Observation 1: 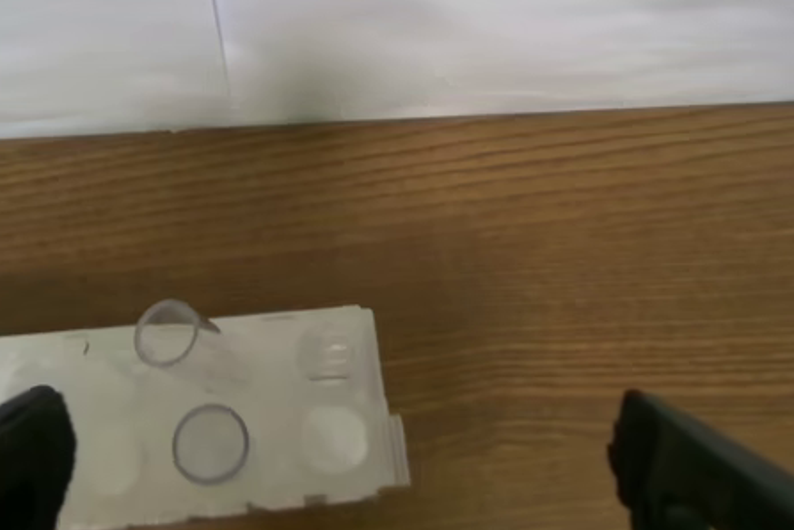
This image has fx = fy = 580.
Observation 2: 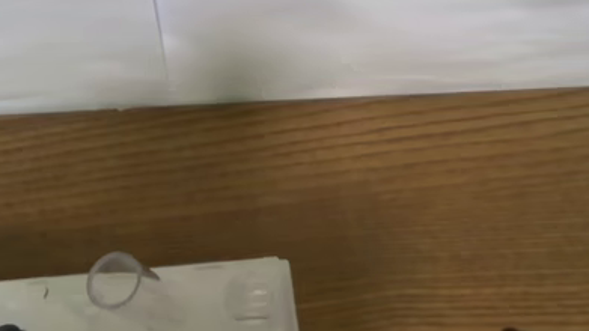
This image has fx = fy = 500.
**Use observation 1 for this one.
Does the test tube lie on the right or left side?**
left

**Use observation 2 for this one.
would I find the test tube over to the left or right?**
left

